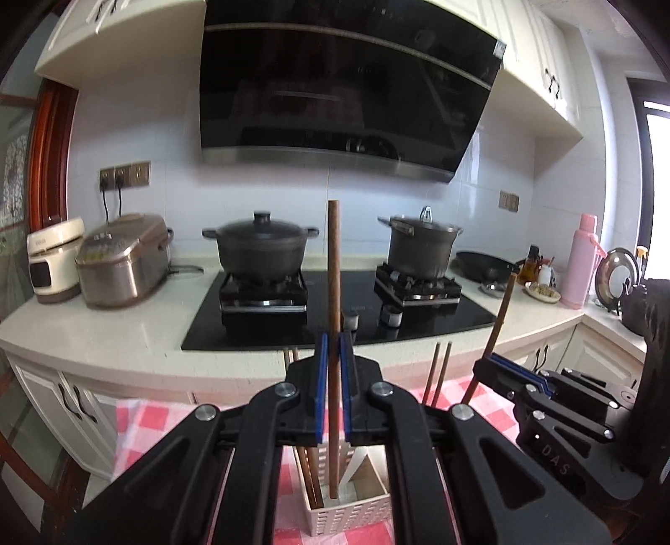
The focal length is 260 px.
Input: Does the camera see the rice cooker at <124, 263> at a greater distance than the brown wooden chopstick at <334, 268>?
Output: Yes
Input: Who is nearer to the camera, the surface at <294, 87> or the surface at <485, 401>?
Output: Going with the surface at <485, 401>.
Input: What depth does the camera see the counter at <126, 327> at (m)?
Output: The camera is 0.444 m from the counter at <126, 327>.
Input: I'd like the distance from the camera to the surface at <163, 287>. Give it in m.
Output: The surface at <163, 287> sits about 0.663 m away.
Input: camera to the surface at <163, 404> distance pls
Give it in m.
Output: About 0.380 m from the camera.
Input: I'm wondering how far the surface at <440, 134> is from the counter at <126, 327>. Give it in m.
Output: Looks like 1.071 m.
